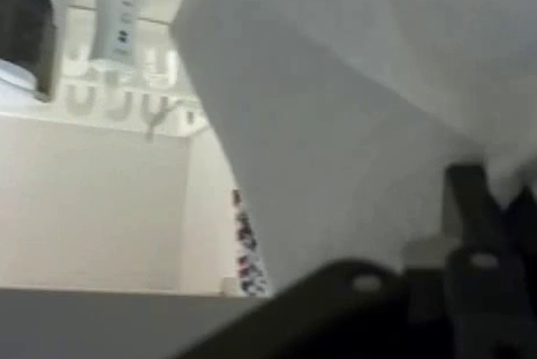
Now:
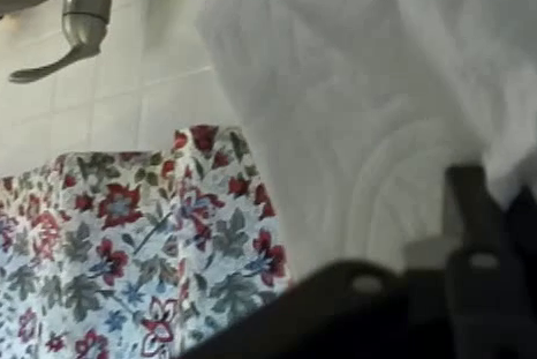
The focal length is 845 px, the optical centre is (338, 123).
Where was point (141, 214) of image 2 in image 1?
hidden
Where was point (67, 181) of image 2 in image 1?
hidden
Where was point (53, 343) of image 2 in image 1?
hidden
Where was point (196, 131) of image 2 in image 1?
hidden
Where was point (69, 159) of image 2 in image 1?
hidden
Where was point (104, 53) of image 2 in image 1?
hidden
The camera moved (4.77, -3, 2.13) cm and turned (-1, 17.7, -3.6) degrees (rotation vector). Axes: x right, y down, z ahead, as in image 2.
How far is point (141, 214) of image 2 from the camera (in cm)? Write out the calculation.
Same point in image 1: hidden, so can't triangulate
Depth ~ 78.2 cm
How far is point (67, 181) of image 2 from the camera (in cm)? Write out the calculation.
Same point in image 1: hidden, so can't triangulate
Depth ~ 81.9 cm
